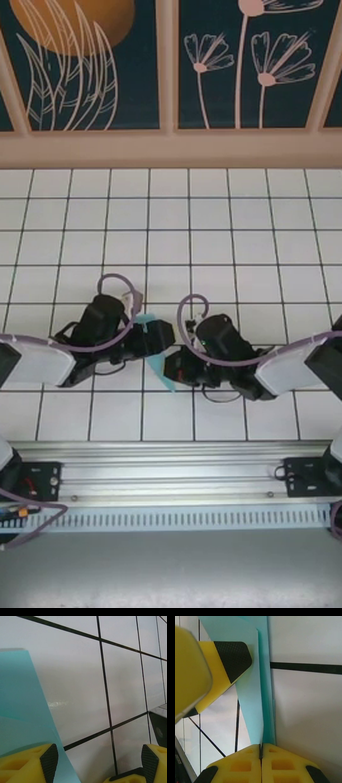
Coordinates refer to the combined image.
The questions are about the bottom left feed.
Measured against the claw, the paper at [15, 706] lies left.
